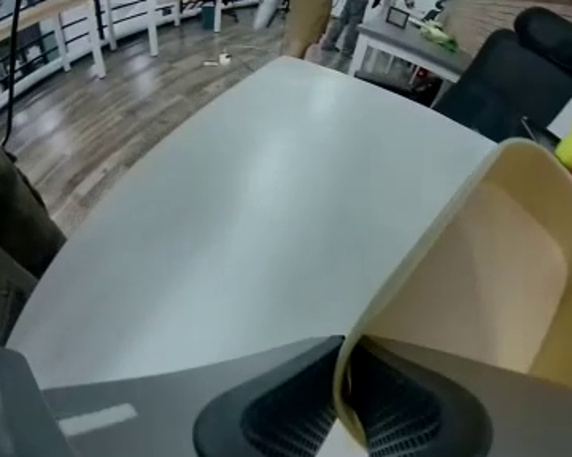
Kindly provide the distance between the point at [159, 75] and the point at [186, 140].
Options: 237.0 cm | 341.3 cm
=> 237.0 cm
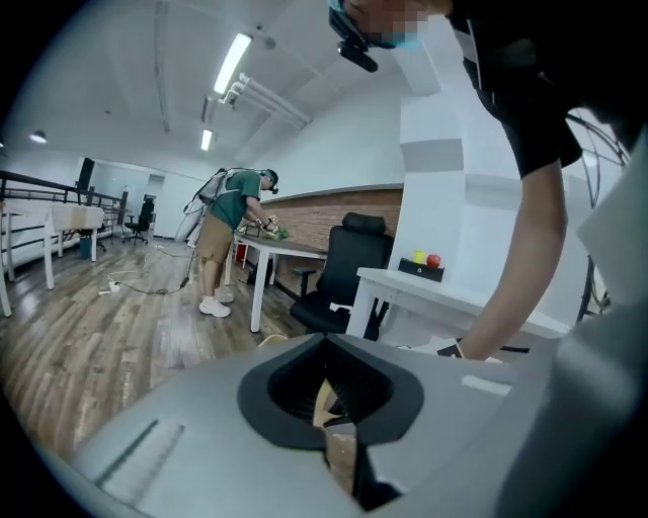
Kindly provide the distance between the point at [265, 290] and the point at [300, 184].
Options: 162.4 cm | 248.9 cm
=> 162.4 cm
